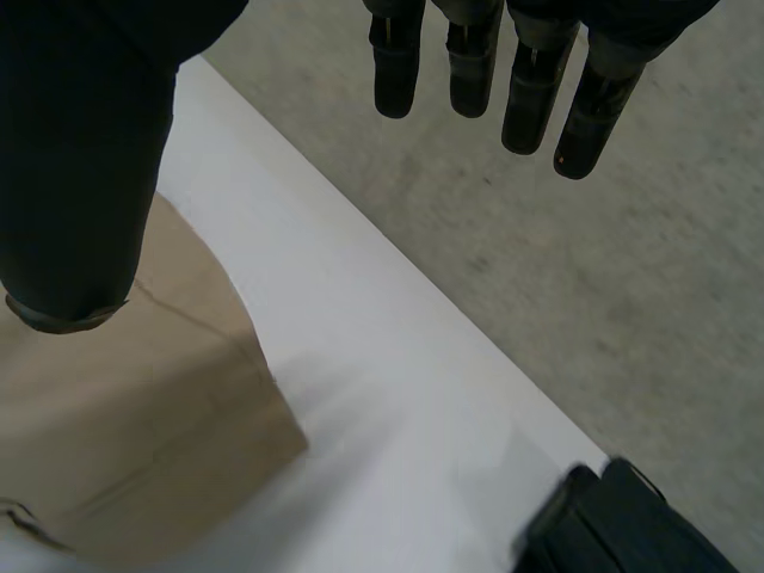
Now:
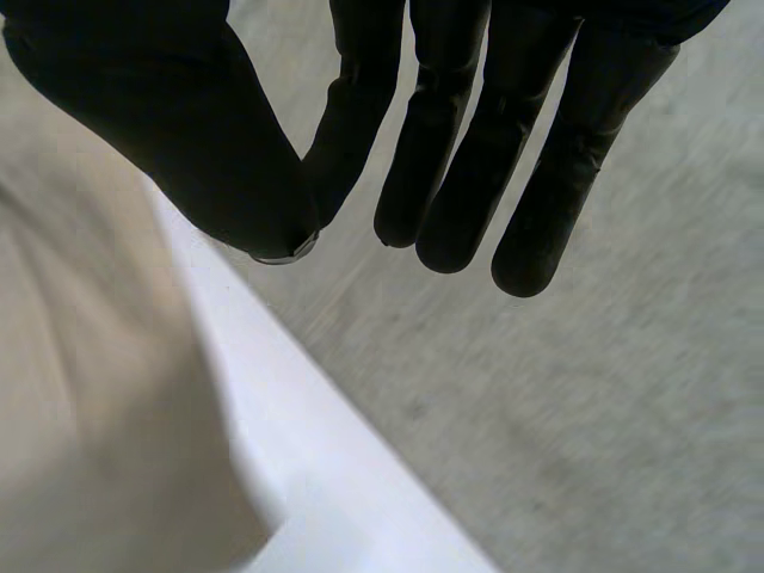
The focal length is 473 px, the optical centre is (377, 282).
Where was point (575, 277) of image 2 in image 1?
[651, 119]
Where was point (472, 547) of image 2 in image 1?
[535, 388]
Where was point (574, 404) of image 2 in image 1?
[643, 245]
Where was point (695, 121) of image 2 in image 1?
out of view
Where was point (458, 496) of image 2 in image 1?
[522, 343]
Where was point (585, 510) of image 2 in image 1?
[649, 346]
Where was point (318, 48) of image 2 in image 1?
out of view
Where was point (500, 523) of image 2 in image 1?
[563, 365]
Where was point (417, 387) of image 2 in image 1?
[481, 242]
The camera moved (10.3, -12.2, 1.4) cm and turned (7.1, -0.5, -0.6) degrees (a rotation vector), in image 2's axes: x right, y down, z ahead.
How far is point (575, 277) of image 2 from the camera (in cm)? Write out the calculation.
Match in image 1: (651, 119)
Lens distortion: small
With the camera's turn undone = (651, 119) rotated by (-7.1, 0.5, 0.6) degrees = (649, 184)
Parallax in y = 184 - 277 = -93 px
Pixels from centre = 184 - 282 = -98 px
Depth = (focal length * move down - pixels from centre * move ahead) / parallax = (473 * (-12.2) - (-98) * 1.4) / (-93) = (-5770.6 - (-137.2)) / (-93) = -5633.4 / (-93) = 60.6 cm
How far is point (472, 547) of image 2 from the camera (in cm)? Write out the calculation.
Match in image 1: (535, 388)
Lens distortion: small
With the camera's turn undone = (535, 388) rotated by (-7.1, 0.5, 0.6) degrees = (544, 454)
Parallax in y = 454 - 547 = -93 px
Pixels from centre = 454 - 282 = 172 px
Depth = (focal length * move down - pixels from centre * move ahead) / parallax = (473 * (-12.2) - 172 * 1.4) / (-93) = (-5770.6 - 240.8) / (-93) = -6011.4 / (-93) = 64.6 cm
